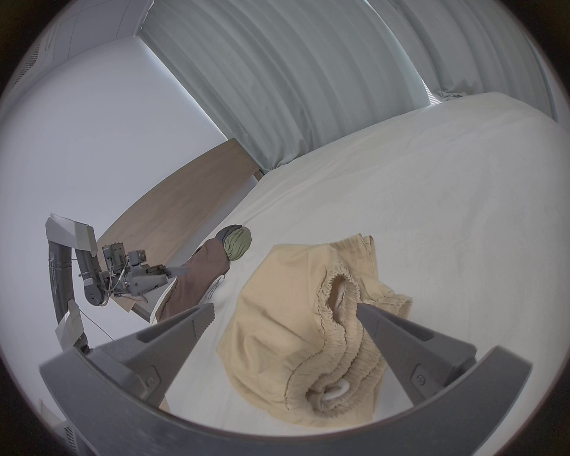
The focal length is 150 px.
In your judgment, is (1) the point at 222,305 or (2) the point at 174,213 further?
(2) the point at 174,213

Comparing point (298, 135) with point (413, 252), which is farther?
point (298, 135)

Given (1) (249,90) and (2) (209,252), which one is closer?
(2) (209,252)

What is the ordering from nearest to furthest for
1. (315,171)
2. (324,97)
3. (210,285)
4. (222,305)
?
1. (222,305)
2. (210,285)
3. (315,171)
4. (324,97)

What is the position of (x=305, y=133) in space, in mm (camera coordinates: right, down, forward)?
(157, -713, 1036)

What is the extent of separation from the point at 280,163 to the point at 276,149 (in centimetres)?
13.1

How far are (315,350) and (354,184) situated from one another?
38.6 cm

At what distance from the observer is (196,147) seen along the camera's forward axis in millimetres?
1063

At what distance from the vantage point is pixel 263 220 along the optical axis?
58.1 centimetres

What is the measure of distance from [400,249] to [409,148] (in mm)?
371

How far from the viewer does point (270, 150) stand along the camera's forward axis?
4.078 feet

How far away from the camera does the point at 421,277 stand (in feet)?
0.460

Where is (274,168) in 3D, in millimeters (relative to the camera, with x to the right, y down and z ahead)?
(-91, -549, 1347)

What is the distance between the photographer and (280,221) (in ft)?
1.603

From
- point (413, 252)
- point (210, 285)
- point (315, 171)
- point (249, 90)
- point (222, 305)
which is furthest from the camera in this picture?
point (249, 90)

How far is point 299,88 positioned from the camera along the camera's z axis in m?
0.804

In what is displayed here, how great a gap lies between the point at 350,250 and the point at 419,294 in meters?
0.120

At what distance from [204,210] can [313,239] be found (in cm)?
91.4

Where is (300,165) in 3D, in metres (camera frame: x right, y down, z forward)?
(0.103, -0.402, 0.931)

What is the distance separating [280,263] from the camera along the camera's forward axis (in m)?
0.261

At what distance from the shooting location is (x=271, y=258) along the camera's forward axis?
0.286 metres

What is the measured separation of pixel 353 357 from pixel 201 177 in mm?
1224

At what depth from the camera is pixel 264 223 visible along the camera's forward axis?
21.73 inches
